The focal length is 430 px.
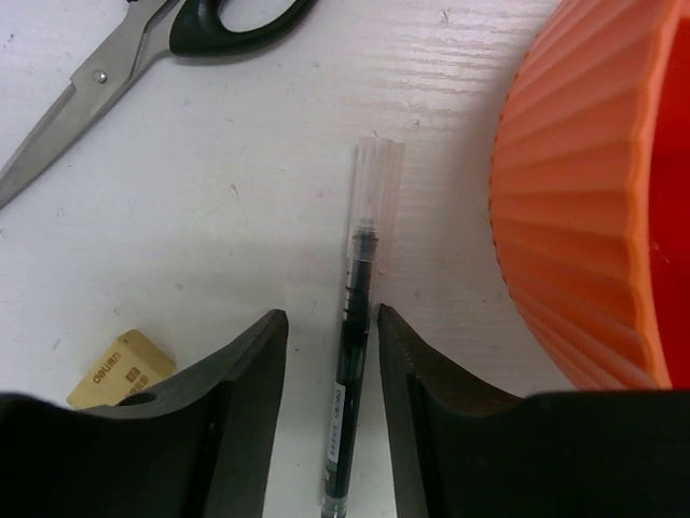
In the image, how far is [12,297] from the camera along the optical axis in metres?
0.159

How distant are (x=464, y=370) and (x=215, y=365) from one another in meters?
0.054

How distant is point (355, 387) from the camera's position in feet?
0.489

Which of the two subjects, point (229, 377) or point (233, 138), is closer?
point (229, 377)

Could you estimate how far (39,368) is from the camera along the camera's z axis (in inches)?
6.41

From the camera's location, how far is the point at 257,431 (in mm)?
98

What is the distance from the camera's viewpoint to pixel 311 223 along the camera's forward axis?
0.148 meters

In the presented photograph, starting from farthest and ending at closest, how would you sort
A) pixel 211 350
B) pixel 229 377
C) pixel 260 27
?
1. pixel 211 350
2. pixel 260 27
3. pixel 229 377

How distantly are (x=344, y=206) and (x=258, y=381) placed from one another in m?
0.069

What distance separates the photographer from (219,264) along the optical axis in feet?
0.499

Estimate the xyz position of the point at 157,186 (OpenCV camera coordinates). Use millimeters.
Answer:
(-67, -27, 149)

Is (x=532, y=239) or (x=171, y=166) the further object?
(x=171, y=166)

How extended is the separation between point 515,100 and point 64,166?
0.150 metres

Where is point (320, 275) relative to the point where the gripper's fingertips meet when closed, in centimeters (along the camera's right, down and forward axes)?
(-0.4, -1.4, 0.1)

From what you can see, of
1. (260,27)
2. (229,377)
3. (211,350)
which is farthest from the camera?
(211,350)

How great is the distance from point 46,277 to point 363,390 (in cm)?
12.5

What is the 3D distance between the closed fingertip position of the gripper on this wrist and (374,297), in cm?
1.6

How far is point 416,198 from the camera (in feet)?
0.473

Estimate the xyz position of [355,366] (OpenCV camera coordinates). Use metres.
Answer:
(0.003, 0.036, 0.148)

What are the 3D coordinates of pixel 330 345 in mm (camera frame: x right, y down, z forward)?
(-6, 30, 154)

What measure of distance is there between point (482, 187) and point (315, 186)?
0.056 metres

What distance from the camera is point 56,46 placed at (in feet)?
0.473

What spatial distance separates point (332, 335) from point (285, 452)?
50 mm

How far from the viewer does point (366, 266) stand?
14.4 centimetres

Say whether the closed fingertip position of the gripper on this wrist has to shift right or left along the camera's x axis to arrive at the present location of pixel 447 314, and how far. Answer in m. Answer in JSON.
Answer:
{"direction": "right", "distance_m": 0.041}

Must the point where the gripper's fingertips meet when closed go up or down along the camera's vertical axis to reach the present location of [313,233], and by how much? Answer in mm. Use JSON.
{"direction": "up", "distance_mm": 29}

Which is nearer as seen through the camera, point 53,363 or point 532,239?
point 532,239
